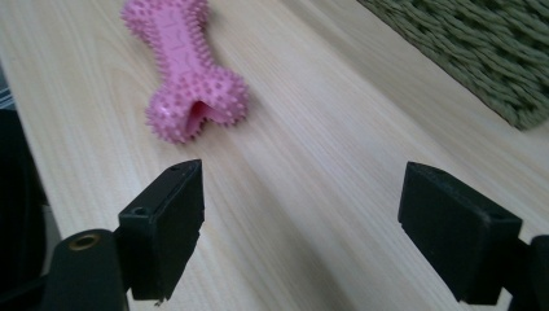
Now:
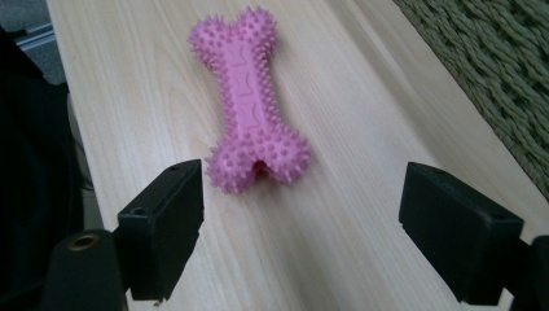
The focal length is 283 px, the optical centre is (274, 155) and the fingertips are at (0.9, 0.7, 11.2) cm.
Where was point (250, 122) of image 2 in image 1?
[184, 69]
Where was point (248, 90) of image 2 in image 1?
[179, 43]
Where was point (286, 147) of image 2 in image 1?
[220, 81]
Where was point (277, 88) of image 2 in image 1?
[215, 50]
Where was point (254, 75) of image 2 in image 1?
[185, 31]
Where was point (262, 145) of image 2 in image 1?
[197, 85]
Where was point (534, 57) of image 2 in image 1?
out of view
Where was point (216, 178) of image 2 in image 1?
[156, 123]
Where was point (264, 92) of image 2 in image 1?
[196, 44]
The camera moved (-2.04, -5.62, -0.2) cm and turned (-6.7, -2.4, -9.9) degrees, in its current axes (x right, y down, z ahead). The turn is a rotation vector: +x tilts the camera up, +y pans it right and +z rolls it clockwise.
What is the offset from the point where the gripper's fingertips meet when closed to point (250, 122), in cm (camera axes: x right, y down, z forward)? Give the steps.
In image 1: (184, 69)
Lens distortion: small
With the camera's turn undone = (184, 69) rotated by (6.7, 2.4, 9.9) degrees = (212, 19)
Shift in y = 19 − 122 = -103 px
Pixels from centre = 19 − 155 = -136 px
Depth = (focal length × move down − pixels from centre × move ahead) ÷ shift = (283 × (-5.62) − (-136) × (-0.2)) ÷ (-103) = (-1590.46 − 27.2) ÷ (-103) = -1617.66 ÷ (-103) = 15.7 cm
Right of the camera = (x − centre x) × depth ÷ focal length = (250 − 274) × 15.7 ÷ 283 = -1.3 cm
Down from the camera = (y − centre y) × depth ÷ focal length = (122 − 155) × 15.7 ÷ 283 = -1.8 cm
From the fingertips = (right, down, depth) − fingertips = (-1.3, -1.8, 15.7) − (0.9, 0.7, 11.2) = (-2.2, -2.5, 4.5) cm
Between the fingers? no
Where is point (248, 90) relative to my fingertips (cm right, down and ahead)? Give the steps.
In image 1: (179, 43)
Lens distortion: small
With the camera's turn undone = (179, 43) rotated by (6.7, 2.4, 9.9) degrees = (211, -10)
Shift in y = -10 − 90 = -100 px
Pixels from centre = -10 − 155 = -165 px
Depth = (focal length × move down − pixels from centre × move ahead) ÷ shift = (283 × (-5.62) − (-165) × (-0.2)) ÷ (-100) = (-1590.46 − 33) ÷ (-100) = -1623.46 ÷ (-100) = 16.2 cm
Right of the camera = (x − centre x) × depth ÷ focal length = (248 − 274) × 16.2 ÷ 283 = -1.5 cm
Down from the camera = (y − centre y) × depth ÷ focal length = (90 − 155) × 16.2 ÷ 283 = -3.7 cm
From the fingertips = (right, down, depth) − fingertips = (-1.5, -3.7, 16.2) − (0.9, 0.7, 11.2) = (-2.4, -4.4, 5.0) cm
Between the fingers? no
